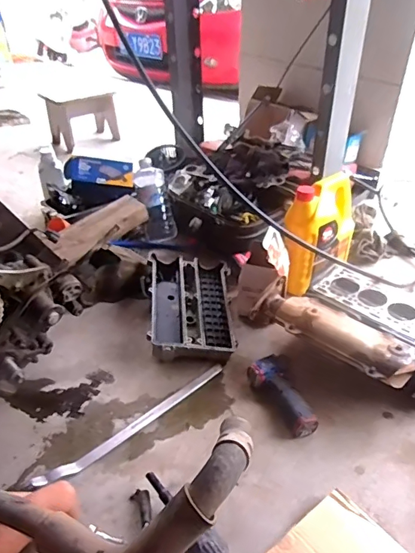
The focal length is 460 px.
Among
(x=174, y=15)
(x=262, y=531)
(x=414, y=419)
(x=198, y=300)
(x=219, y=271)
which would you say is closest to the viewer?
(x=262, y=531)

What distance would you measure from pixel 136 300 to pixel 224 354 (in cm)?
33.7

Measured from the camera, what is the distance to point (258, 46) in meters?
1.863

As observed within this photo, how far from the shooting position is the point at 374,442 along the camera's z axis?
2.910 ft

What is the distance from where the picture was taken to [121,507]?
0.775m

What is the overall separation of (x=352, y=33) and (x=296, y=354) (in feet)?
2.707

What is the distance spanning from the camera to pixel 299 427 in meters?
0.871

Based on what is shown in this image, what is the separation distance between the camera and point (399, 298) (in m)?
1.047

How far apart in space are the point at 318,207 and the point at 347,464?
0.618m

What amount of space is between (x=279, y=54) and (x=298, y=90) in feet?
0.570

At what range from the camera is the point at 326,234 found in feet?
3.949

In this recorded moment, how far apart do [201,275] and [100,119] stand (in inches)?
50.65

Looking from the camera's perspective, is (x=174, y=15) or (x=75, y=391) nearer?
(x=75, y=391)

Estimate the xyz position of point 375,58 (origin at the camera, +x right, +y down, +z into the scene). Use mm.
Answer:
(546, -691, 1568)

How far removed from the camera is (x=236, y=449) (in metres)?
0.202

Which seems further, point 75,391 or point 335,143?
point 335,143

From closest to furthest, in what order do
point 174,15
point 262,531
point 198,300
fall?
point 262,531
point 198,300
point 174,15

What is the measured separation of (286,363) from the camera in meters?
1.033

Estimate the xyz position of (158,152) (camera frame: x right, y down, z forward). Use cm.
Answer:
(-17.3, -42.7, 170.7)

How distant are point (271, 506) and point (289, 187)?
971 mm

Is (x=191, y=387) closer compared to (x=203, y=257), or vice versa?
(x=191, y=387)

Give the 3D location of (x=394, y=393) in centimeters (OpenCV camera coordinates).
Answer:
(41.6, 26.2, 97.2)

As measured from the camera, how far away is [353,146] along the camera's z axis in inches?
66.49
